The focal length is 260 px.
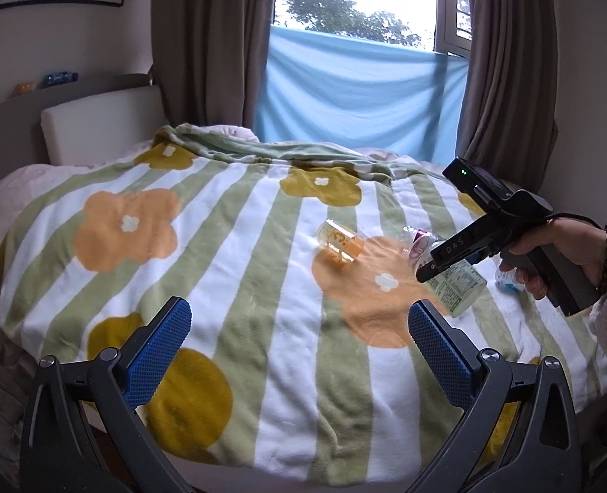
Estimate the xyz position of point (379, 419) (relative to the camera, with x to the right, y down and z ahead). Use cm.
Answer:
(9.2, 21.3, 25.5)

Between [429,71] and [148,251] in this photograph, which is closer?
[148,251]

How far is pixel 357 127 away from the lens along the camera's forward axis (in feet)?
3.930

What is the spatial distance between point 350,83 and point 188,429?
1372 mm

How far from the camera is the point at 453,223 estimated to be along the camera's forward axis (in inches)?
24.30

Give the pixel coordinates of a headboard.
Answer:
(22, 120)

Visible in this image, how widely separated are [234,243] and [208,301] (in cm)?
16.6

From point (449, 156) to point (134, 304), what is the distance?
4.896 feet

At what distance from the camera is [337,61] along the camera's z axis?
40.13 inches

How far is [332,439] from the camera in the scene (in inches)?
9.51

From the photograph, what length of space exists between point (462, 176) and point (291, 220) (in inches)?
16.59

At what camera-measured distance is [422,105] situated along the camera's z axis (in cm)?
109.2

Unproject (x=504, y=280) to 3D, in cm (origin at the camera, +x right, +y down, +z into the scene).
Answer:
(42.5, 8.1, 42.6)

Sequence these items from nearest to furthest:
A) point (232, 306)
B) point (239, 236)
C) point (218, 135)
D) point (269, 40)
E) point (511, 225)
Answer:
point (511, 225), point (232, 306), point (239, 236), point (218, 135), point (269, 40)

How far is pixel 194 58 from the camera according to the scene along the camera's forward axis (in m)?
0.879

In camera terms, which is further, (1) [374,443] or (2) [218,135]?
(2) [218,135]

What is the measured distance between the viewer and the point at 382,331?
36.8 centimetres

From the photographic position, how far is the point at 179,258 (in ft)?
1.502
